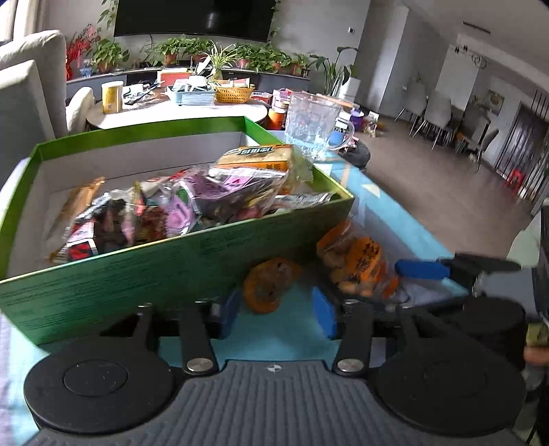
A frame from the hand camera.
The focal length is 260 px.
- Distance, the small round orange-wrapped snack at column 269, row 286 to the green box at column 178, row 271?
- 2.7 in
- Determine the length of the small round orange-wrapped snack.
- 1.8 in
- Tell me: the small round orange-wrapped snack or the green box, which is nearer the camera?
- The green box
